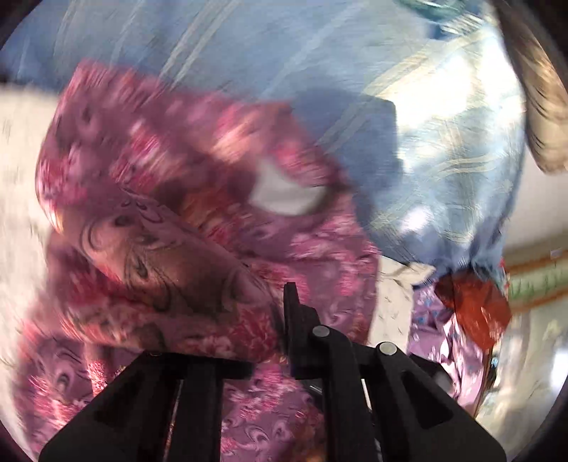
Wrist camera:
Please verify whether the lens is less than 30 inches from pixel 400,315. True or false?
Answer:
True
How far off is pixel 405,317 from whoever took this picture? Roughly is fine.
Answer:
15 inches
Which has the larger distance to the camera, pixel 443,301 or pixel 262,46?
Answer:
Pixel 443,301
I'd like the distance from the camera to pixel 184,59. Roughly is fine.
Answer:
4 inches
